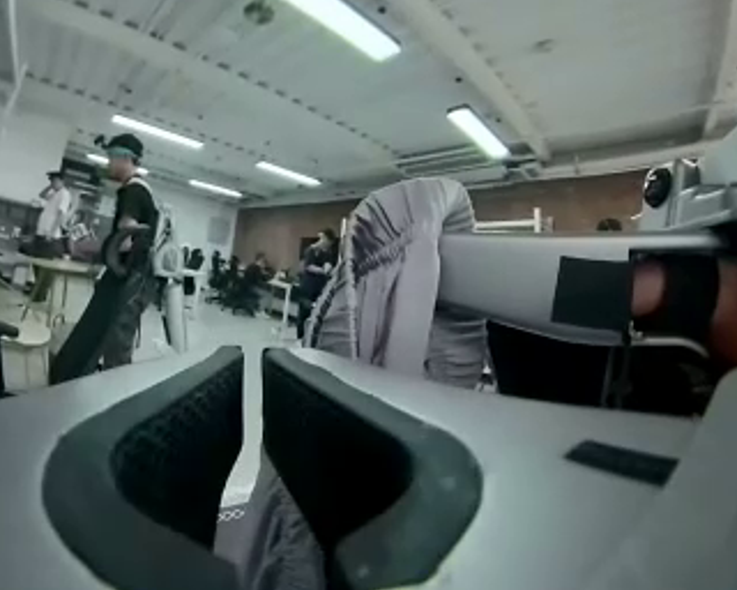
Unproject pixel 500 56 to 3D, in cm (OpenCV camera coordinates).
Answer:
(119.7, -177.8, 244.0)

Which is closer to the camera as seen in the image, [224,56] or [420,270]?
[420,270]

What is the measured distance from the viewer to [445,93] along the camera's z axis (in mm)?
3023

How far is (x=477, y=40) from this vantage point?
224.9cm

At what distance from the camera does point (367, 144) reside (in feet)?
14.049

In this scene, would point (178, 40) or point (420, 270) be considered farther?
point (178, 40)

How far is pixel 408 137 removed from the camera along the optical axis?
4141 mm

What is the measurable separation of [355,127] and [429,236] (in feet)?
14.109

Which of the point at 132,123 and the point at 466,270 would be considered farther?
the point at 132,123

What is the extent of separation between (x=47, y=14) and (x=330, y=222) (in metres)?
4.328

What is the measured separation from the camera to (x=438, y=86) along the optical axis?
9.524 feet

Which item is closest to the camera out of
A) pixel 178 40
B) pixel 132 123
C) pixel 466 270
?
pixel 466 270

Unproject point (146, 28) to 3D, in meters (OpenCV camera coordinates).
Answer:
(-1.734, -2.141, 1.867)

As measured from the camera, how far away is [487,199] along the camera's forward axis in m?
4.869

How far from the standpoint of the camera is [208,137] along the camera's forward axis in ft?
12.650

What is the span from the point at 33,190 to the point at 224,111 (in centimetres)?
321.0

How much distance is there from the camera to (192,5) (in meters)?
1.691

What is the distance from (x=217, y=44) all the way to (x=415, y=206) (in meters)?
3.169

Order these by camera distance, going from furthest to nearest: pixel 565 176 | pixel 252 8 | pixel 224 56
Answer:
pixel 565 176
pixel 224 56
pixel 252 8

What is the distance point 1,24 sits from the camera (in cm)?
54.6

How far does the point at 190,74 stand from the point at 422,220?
335.0 centimetres

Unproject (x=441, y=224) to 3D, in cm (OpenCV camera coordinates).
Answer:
(2.5, -2.2, 11.9)

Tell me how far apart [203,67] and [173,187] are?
2210mm
